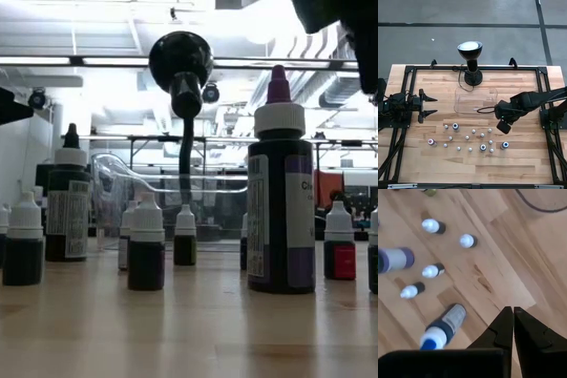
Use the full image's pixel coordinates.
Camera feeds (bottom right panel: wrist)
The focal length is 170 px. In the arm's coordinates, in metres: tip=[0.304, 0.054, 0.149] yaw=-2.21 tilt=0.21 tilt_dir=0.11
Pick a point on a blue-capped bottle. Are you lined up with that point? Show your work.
Blue-capped bottle: at (443, 326)
Spot straight below the gripper: (519, 274)
Offset right in the picture: about -0.093 m
Offset up in the picture: about -0.058 m
Picture right, in the arm's axes = (cos(yaw), sin(yaw)) = (cos(-2.21), sin(-2.21)) = (-0.597, -0.803)
Picture up, in the arm's axes = (-sin(yaw), cos(yaw)) = (0.803, -0.597)
Move = offset right * picture right + offset up * picture up = -0.093 * (-0.597, -0.803) + (-0.058) * (0.803, -0.597) = (0.009, 0.109) m
Goal = tip + move = (0.304, 0.054) + (0.009, 0.109) = (0.313, 0.163) m
Length of the move = sqrt(0.009^2 + 0.109^2) = 0.109 m
Lined up (within 0.02 m)? 0.109 >= 0.02, so no
